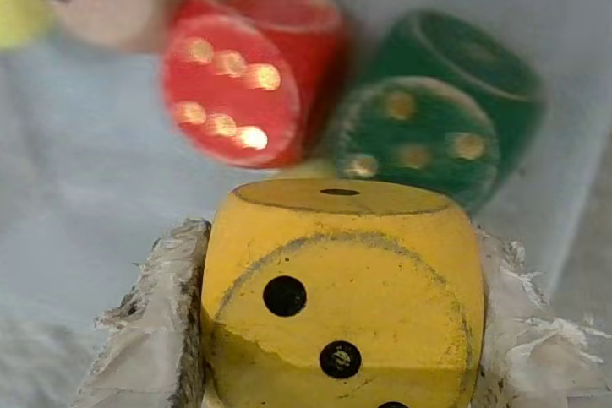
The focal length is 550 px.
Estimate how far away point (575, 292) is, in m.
0.221
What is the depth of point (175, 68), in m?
0.173
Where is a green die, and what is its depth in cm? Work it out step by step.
Location: (438, 48)
Edges: (389, 33), (531, 137)
Span in the image = sqrt((531 - 389)^2 + (137 - 33)^2) = 176 px
Real span ≈ 5.0 cm
Distance from the camera = focal length * real span / span in the image = 550 * 5.0 / 176 = 15.6 cm
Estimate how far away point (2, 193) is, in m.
0.330
